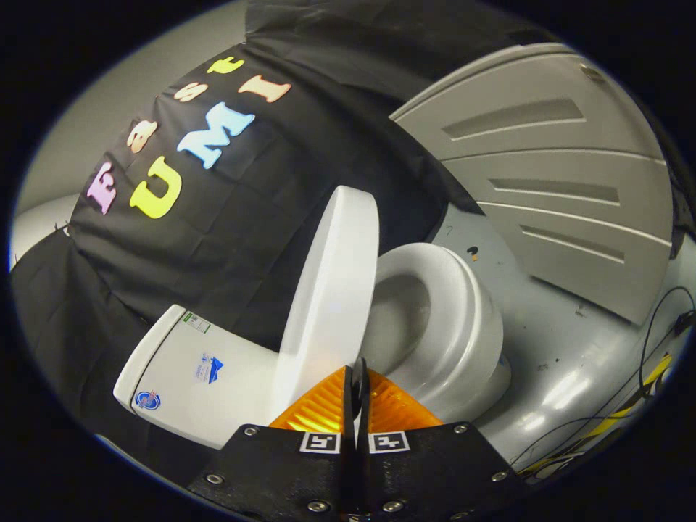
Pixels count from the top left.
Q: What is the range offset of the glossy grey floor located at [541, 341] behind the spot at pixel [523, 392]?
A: 2.1 inches
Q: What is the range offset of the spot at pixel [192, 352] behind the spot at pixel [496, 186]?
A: 2.0 inches
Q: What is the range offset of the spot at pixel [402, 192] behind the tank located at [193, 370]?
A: 29.8 inches
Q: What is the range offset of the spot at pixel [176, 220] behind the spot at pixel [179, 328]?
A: 21.0 inches
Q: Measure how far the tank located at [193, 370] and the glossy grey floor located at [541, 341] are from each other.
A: 29.5 inches
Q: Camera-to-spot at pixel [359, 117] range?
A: 37.7 inches
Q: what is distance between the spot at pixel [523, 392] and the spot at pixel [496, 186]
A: 19.8 inches
